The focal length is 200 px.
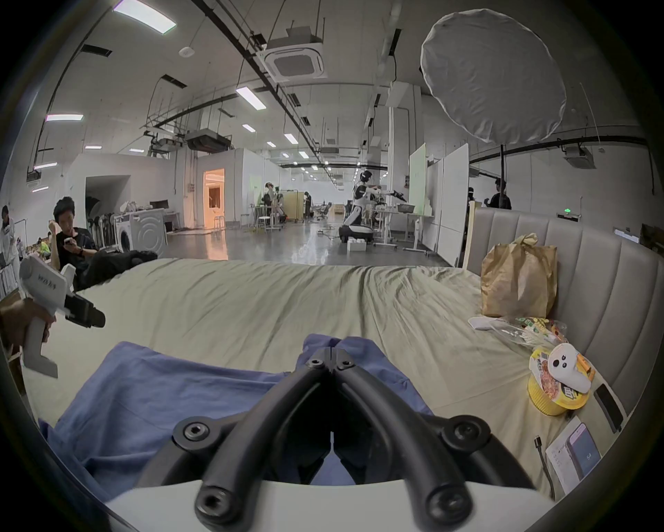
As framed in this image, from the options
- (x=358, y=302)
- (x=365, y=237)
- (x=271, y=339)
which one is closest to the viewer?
(x=271, y=339)

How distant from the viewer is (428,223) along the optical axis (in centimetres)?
367.5

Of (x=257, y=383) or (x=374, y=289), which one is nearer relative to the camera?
(x=257, y=383)

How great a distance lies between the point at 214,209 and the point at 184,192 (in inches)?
53.87

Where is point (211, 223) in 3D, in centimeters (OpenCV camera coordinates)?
(-446.1, -157.6, 627.3)

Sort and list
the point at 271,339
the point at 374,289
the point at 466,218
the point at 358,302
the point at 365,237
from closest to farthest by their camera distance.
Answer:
the point at 271,339, the point at 358,302, the point at 374,289, the point at 466,218, the point at 365,237

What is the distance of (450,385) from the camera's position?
0.28m

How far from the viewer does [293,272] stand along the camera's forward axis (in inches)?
33.73

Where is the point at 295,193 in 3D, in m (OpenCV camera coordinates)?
(-1.345, -2.608, 6.688)

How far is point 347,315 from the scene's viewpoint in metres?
0.52

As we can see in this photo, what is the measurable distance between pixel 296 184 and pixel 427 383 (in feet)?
24.86

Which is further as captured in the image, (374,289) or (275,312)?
(374,289)

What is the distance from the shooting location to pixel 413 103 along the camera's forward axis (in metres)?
4.39

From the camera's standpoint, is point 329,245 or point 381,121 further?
point 381,121

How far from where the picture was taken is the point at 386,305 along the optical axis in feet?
1.91

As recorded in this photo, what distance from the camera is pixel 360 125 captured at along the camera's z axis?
6030 mm

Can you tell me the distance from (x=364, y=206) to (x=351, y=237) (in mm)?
727

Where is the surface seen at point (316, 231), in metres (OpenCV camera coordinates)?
(-0.447, -0.976, 5.452)

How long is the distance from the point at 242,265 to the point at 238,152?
687.3 cm

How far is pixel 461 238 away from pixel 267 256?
298.9 cm

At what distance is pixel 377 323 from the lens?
1.604ft

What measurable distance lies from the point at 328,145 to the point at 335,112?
1.48m

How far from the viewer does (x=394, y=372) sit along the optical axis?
0.31 metres
